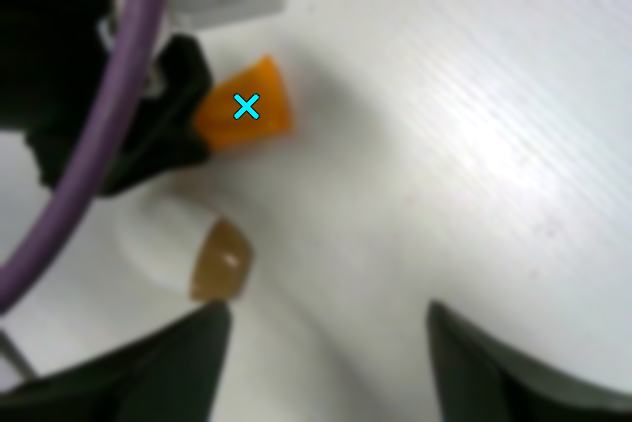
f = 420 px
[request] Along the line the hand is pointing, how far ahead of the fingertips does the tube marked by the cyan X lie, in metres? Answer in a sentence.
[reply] The along-axis distance from the fingertips to the tube marked by the cyan X works out to 0.151 meters.
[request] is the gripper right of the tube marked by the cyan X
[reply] yes
